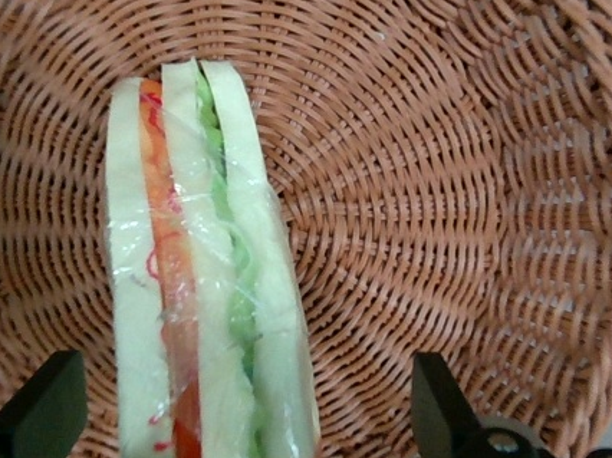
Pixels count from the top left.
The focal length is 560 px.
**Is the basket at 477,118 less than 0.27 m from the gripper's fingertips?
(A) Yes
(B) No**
(A)

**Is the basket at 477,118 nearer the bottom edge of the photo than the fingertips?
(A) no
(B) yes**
(A)

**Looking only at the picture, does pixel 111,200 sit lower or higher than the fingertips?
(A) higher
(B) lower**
(A)

